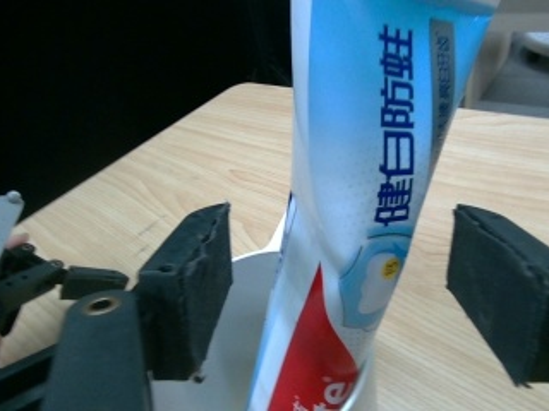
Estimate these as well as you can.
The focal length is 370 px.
- farther from camera: the point at <86, 77> or the toothpaste tube at <357, 197>?
(a) the point at <86, 77> (b) the toothpaste tube at <357, 197>
- a
- Less than 0.62 meters from the camera: is that where the point at <282, 201> is?
(a) No (b) Yes
- b
- I'm wondering how far the point at <515, 65> is from the toothpaste tube at <357, 197>.
(a) 0.95 meters (b) 3.90 meters (c) 1.92 meters (d) 7.92 meters
- c
